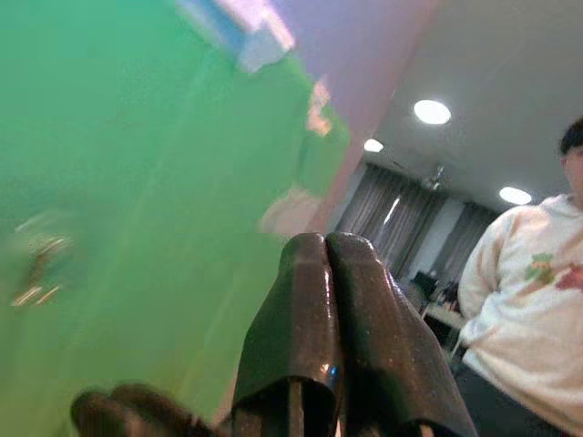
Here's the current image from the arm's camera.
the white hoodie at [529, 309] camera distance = 0.875 m.
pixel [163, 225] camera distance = 0.237 m.
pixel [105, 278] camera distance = 0.213 m.
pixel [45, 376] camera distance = 0.199 m.
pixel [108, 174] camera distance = 0.191 m.
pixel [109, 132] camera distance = 0.183 m.
